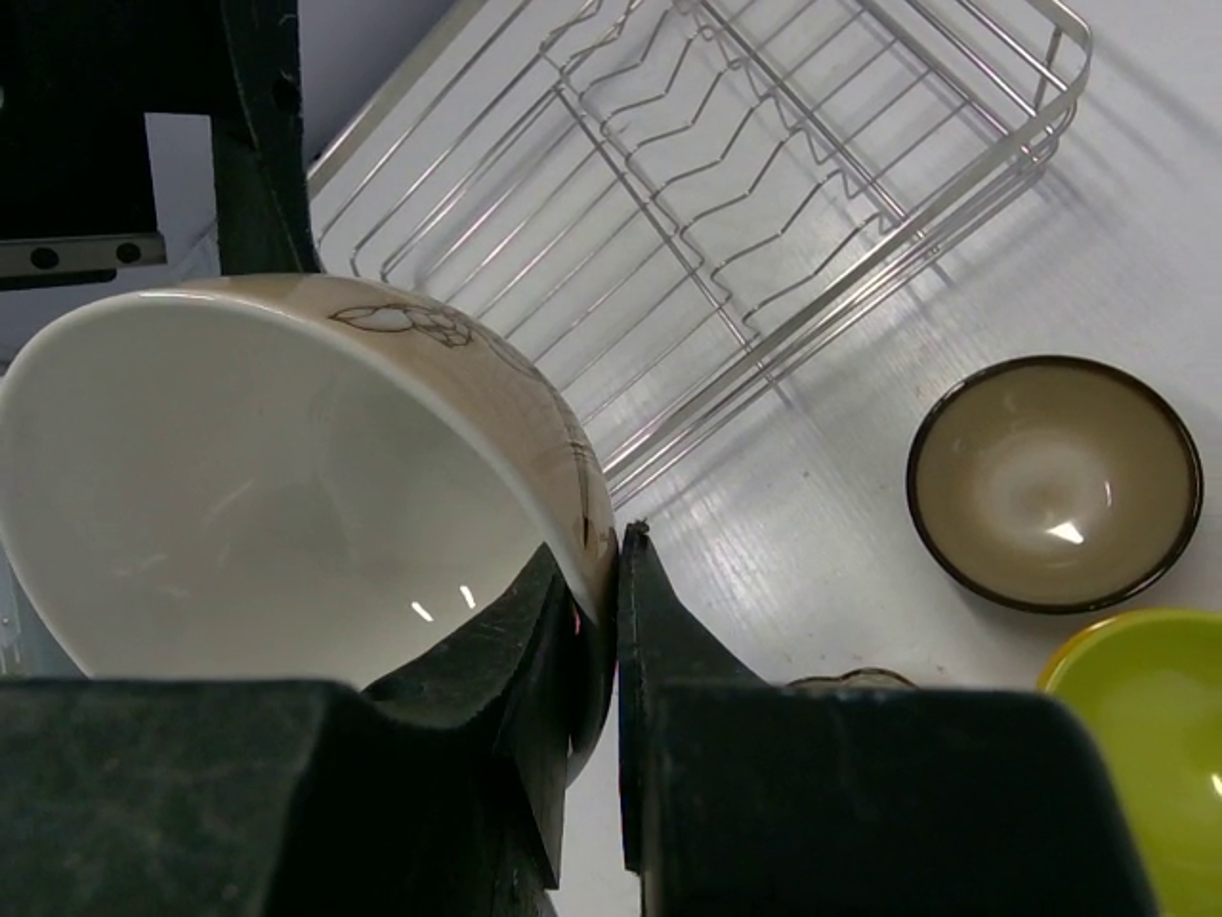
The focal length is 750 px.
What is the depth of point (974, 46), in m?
0.419
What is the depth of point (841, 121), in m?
0.451
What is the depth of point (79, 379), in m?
0.123
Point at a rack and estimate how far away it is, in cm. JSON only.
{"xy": [833, 148], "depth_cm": 45.1}
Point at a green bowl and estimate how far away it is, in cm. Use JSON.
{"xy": [1138, 673], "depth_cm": 30.0}
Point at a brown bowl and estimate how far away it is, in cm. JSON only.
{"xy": [1058, 482], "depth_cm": 36.4}
